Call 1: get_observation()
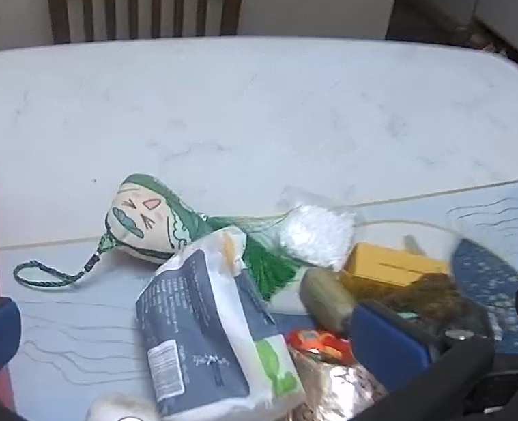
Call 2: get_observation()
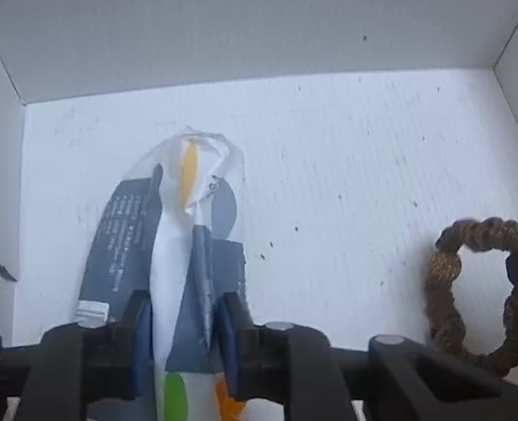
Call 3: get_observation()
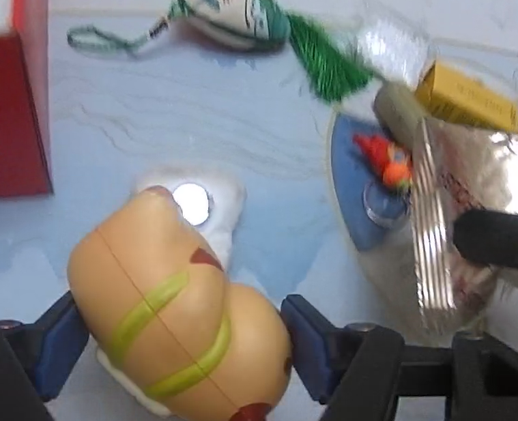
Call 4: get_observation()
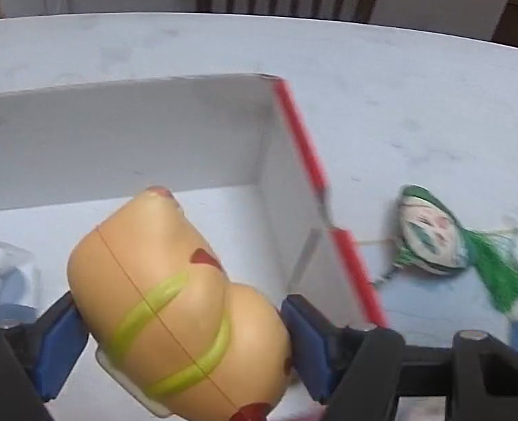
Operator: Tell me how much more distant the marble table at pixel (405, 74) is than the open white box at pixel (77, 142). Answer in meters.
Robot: 0.213 meters
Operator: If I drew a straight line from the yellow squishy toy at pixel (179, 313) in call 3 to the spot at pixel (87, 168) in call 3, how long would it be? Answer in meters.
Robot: 0.151 meters
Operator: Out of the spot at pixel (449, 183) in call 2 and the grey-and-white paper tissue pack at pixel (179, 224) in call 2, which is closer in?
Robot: the grey-and-white paper tissue pack at pixel (179, 224) in call 2
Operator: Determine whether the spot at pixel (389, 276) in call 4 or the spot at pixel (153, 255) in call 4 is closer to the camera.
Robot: the spot at pixel (153, 255) in call 4
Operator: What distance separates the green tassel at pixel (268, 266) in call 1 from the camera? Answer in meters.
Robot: 0.353 meters
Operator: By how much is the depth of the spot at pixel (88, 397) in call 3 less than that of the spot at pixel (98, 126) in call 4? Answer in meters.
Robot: 0.122 meters
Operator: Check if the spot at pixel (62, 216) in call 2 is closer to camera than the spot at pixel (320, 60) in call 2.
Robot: yes
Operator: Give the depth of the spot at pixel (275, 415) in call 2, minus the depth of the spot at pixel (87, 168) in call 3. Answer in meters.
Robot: -0.062 meters
